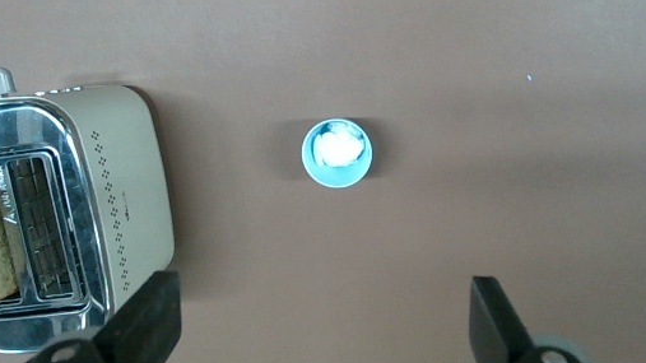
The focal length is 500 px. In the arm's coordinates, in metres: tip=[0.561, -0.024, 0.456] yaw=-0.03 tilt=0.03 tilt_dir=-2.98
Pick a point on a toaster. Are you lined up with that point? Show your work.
Toaster: pixel (68, 156)
Where the gripper would land: (359, 135)
Error right in the picture ≈ -0.265 m
Error up in the picture ≈ 0.002 m
Picture right, in the arm's axes = (cos(yaw), sin(yaw)) = (cos(-0.03), sin(-0.03)) = (1.000, -0.030)
Picture up, in the arm's axes = (-sin(yaw), cos(yaw)) = (0.030, 1.000)
Move = error right * picture right + error up * picture up = -0.265 * (1.000, -0.030) + 0.002 * (0.030, 1.000) = (-0.265, 0.010) m
Target = tip + move = (0.561, -0.024) + (-0.265, 0.010) = (0.296, -0.014) m
Distance to move = sqrt((-0.265)^2 + 0.010^2) = 0.265 m
Lined up (within 0.02 m)? 0.265 >= 0.02, so no
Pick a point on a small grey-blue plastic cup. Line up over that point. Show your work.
Small grey-blue plastic cup: pixel (348, 175)
Where the gripper would land: (359, 135)
Error right in the picture ≈ -0.014 m
Error up in the picture ≈ -0.047 m
Picture right, in the arm's axes = (cos(yaw), sin(yaw)) = (cos(-0.03), sin(-0.03)) = (1.000, -0.030)
Picture up, in the arm's axes = (-sin(yaw), cos(yaw)) = (0.030, 1.000)
Move = error right * picture right + error up * picture up = -0.014 * (1.000, -0.030) + (-0.047) * (0.030, 1.000) = (-0.015, -0.047) m
Target = tip + move = (0.561, -0.024) + (-0.015, -0.047) = (0.546, -0.071) m
Distance to move = sqrt((-0.015)^2 + (-0.047)^2) = 0.049 m
Lined up already (within 0.02 m)? 0.049 >= 0.02, so no
